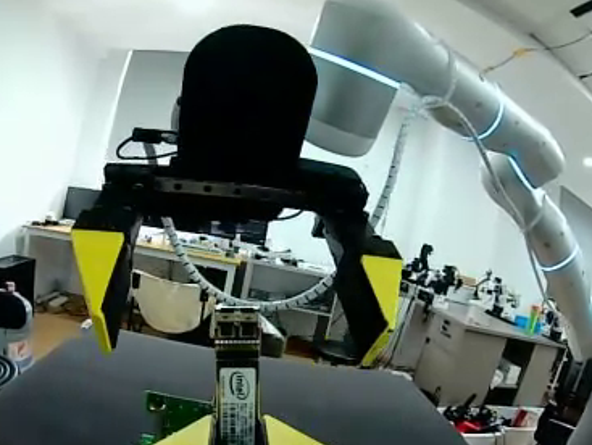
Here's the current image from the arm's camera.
Measured from the camera, the surface at (x=328, y=424) is 0.4 metres away.
Measured from the camera, the surface at (x=29, y=300) is 1.9 metres away.
Measured from the camera, the surface at (x=144, y=363) is 0.5 metres away.
Measured from the camera, the surface at (x=489, y=207) is 3.2 metres away.
